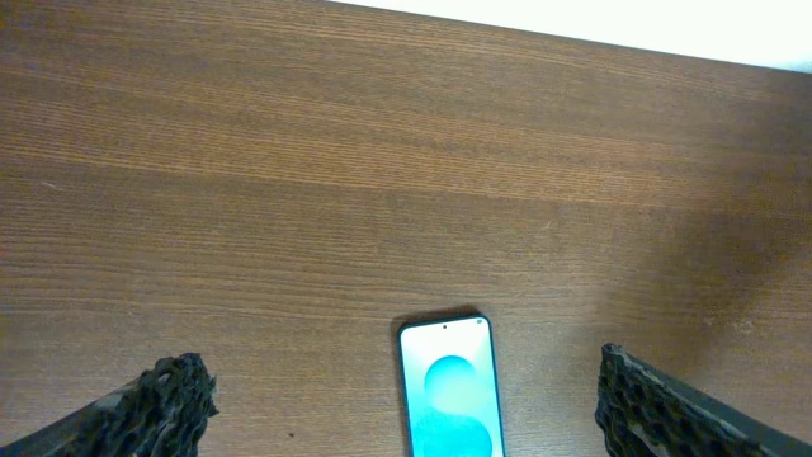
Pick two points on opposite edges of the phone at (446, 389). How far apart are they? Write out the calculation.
Real size: about 7.4 cm
Edges: (405, 394), (496, 385)
Size in the image = sqrt((496 - 405)^2 + (394 - 385)^2) = 91 px
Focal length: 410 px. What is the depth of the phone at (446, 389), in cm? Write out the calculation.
Distance = focal length * real size / size in the image = 410 * 7.4 / 91 = 33.3 cm
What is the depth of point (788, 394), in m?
0.391
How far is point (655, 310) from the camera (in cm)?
37.1
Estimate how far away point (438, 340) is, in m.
0.326
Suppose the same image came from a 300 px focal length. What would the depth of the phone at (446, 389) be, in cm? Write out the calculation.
Distance = focal length * real size / size in the image = 300 * 7.4 / 91 = 24.4 cm
